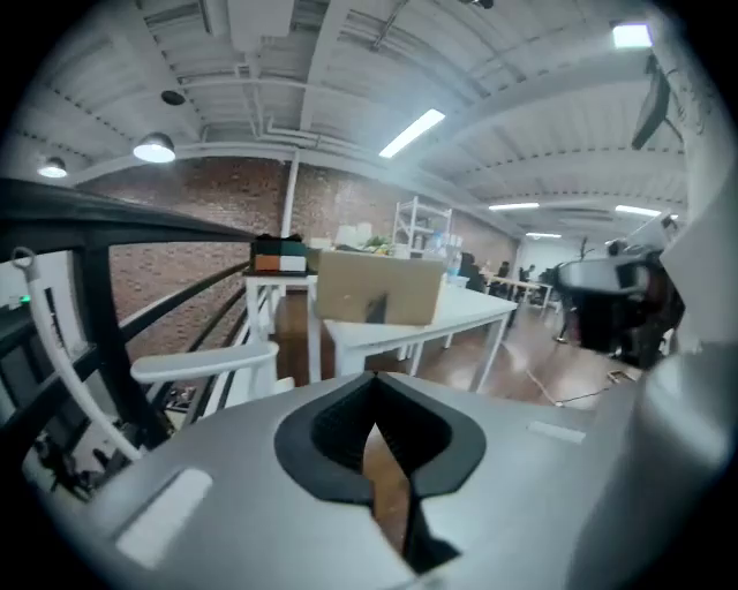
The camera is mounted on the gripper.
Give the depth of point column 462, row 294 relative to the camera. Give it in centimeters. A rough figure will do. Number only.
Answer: 73
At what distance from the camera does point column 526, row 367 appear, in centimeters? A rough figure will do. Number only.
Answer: 140
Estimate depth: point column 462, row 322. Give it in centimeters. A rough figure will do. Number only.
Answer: 44
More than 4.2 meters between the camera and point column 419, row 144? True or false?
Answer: False.
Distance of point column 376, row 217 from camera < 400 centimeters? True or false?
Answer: True.
